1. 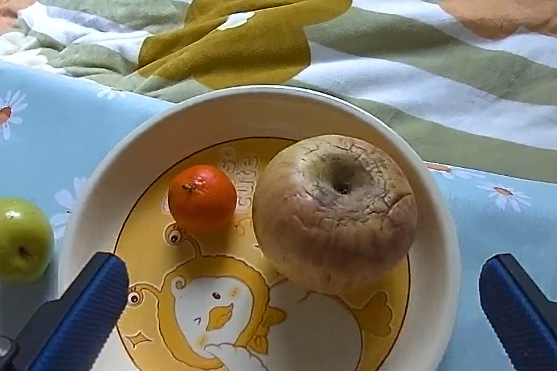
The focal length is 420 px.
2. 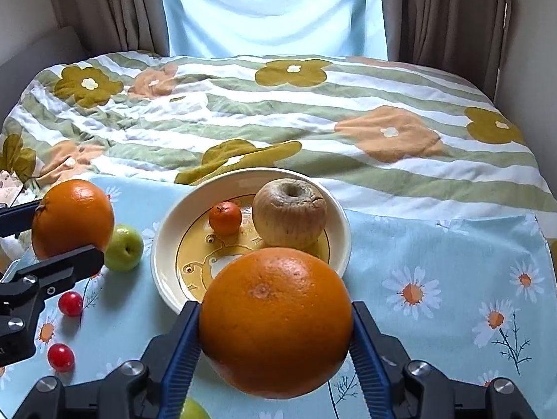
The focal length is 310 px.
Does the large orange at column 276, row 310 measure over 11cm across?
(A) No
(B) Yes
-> (A) No
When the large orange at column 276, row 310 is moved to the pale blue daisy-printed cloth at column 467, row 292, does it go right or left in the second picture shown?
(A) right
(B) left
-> (A) right
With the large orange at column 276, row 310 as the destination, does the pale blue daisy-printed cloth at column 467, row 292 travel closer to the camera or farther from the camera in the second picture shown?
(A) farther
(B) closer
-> (B) closer
